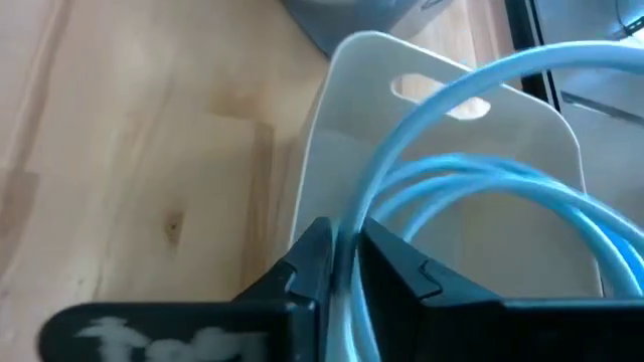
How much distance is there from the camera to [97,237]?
0.151 m

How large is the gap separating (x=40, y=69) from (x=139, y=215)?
90 millimetres

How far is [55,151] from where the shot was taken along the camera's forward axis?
15.5 cm

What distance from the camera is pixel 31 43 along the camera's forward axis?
0.542ft

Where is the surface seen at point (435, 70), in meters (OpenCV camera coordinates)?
(0.055, -0.051, 0.154)

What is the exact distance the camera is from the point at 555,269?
16.2 centimetres

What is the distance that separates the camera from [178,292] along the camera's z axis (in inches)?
6.16

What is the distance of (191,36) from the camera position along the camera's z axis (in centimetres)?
19.8

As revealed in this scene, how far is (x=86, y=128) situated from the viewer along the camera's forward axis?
0.163 m

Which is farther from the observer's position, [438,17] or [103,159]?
[438,17]

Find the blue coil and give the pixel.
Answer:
(369,197)

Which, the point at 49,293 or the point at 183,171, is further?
the point at 183,171

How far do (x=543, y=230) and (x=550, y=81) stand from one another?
0.203m

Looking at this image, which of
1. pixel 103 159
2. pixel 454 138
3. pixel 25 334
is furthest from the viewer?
pixel 454 138

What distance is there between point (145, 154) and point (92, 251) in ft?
0.173

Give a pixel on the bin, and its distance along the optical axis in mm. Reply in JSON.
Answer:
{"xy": [342, 132], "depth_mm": 206}

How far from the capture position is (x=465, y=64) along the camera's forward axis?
0.282 m

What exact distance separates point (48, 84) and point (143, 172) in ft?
0.210

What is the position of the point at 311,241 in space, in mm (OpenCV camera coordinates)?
(-2, 17, 87)
